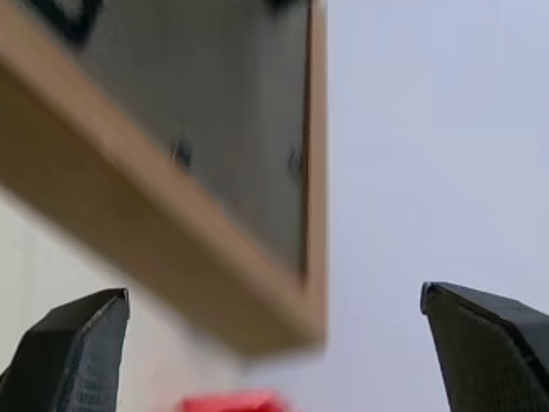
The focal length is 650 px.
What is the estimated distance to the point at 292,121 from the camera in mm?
197

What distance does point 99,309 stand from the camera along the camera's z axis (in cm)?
8.2

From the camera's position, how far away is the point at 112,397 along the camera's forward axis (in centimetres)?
8.4

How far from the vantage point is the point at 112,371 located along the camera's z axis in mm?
85

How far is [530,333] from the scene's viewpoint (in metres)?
0.08

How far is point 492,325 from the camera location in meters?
0.08

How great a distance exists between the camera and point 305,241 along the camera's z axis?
16.5 cm

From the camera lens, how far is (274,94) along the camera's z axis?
7.60 inches

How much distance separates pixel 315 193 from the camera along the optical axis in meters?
0.19
